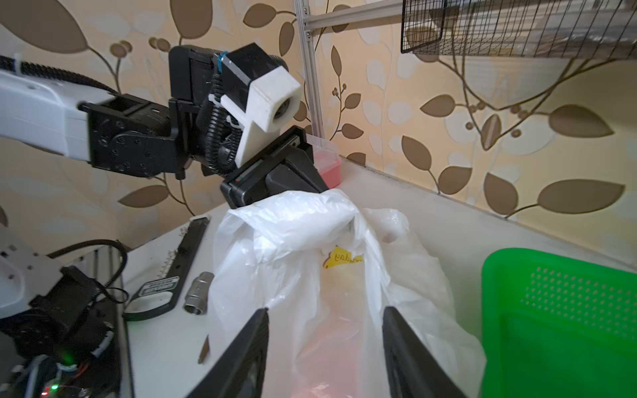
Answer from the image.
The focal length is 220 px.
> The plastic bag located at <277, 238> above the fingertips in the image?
Yes.
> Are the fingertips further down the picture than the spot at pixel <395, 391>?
No.
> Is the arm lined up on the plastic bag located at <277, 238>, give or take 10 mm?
No.
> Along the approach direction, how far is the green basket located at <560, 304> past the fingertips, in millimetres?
About 166 mm.
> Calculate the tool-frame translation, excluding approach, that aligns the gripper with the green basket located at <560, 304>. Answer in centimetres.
Right by 34.7 cm / down by 19.4 cm.
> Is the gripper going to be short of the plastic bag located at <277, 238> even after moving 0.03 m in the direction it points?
Yes.
